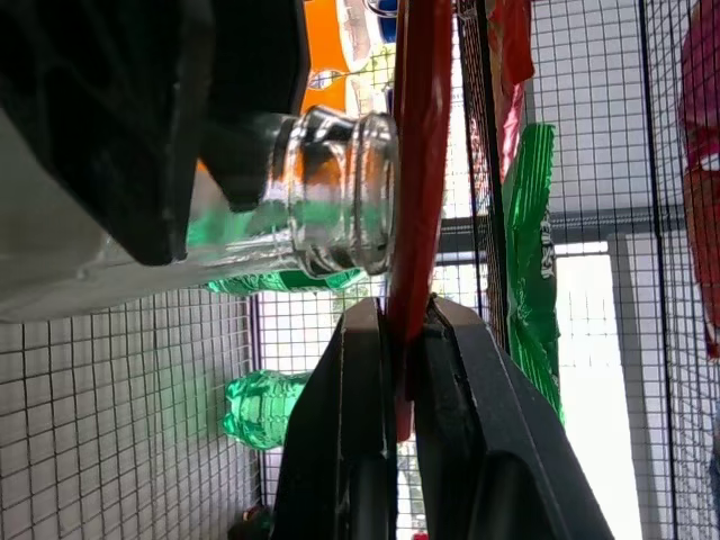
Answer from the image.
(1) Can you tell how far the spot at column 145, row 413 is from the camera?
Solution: Roughly 261 millimeters from the viewpoint.
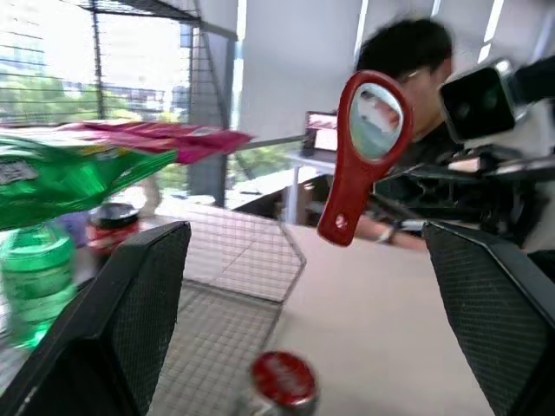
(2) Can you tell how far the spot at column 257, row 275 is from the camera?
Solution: Roughly 501 millimeters from the viewpoint.
